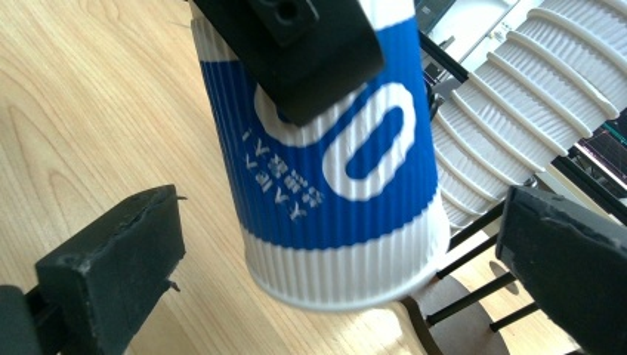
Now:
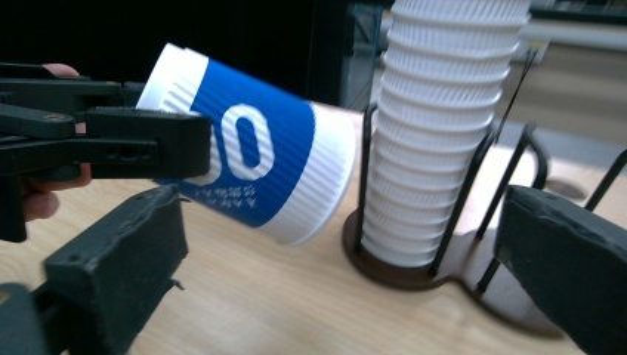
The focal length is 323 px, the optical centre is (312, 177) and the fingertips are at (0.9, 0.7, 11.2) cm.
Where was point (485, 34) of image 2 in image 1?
[619, 80]
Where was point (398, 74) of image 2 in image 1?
[503, 72]
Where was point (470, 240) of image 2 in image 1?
[432, 275]
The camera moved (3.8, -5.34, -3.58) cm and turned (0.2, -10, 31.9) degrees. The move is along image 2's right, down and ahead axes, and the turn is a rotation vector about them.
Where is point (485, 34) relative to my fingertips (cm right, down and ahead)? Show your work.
Match in image 1: (619, 80)
Lens distortion: small
Without the rotation = (619, 80) rotated by (-0.2, 10, -31.9) degrees = (618, -129)
Parallax in y = -129 − 34 = -163 px
Pixels from centre = -129 − 177 = -306 px
Depth = (focal length × move down − pixels from centre × move ahead) / parallax = (323 × (-5.34) − (-306) × (-3.58)) / (-163) = (-1724.82 − 1095.48) / (-163) = -2820.3 / (-163) = 17.3 cm
Right of the camera = (x − centre x) × depth / focal length = (485 − 312) × 17.3 / 323 = 9.3 cm
Down from the camera = (y − centre y) × depth / focal length = (34 − 177) × 17.3 / 323 = -7.7 cm
Offset = (right, down, depth) − fingertips = (9.3, -7.7, 17.3) − (0.9, 0.7, 11.2) = (8.4, -8.4, 6.1) cm
Between the fingers? no
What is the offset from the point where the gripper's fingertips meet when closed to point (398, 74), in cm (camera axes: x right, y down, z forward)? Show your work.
Match in image 1: (503, 72)
Lens distortion: small
Without the rotation = (503, 72) rotated by (-0.2, 10, -31.9) degrees = (486, -48)
Parallax in y = -48 − 74 = -122 px
Pixels from centre = -48 − 177 = -225 px
Depth = (focal length × move down − pixels from centre × move ahead) / parallax = (323 × (-5.34) − (-225) × (-3.58)) / (-122) = (-1724.82 − 805.5) / (-122) = -2530.32 / (-122) = 20.7 cm
Right of the camera = (x − centre x) × depth / focal length = (398 − 312) × 20.7 / 323 = 5.5 cm
Down from the camera = (y − centre y) × depth / focal length = (74 − 177) × 20.7 / 323 = -6.6 cm
Offset = (right, down, depth) − fingertips = (5.5, -6.6, 20.7) − (0.9, 0.7, 11.2) = (4.6, -7.3, 9.5) cm
Between the fingers? no
